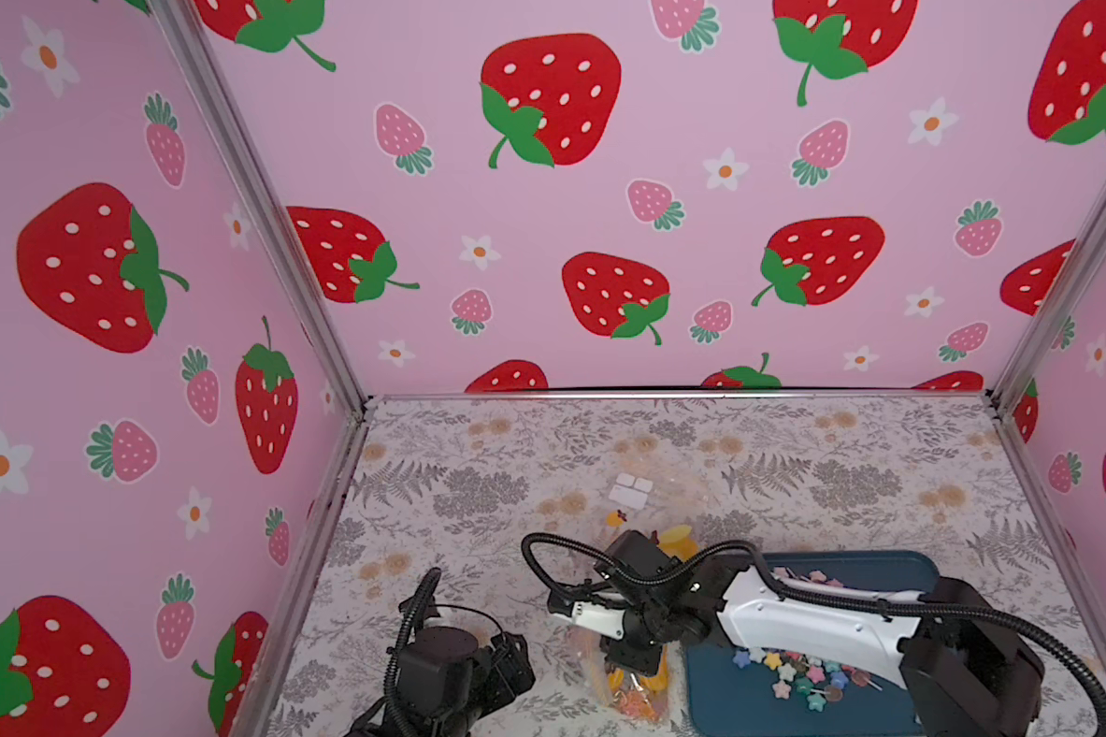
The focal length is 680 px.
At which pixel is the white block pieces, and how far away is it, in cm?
(627, 489), 106.7 cm
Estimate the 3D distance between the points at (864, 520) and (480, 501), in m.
0.615
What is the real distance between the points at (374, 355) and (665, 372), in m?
0.517
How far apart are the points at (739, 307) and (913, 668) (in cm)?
78.4
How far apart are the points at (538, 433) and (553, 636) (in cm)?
38.3
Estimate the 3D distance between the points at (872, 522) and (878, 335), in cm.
34.7
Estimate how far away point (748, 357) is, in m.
1.246
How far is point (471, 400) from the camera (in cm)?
125.2
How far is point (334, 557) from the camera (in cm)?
103.6
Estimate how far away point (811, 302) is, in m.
1.138
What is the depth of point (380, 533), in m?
1.062
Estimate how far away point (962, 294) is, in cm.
111.6
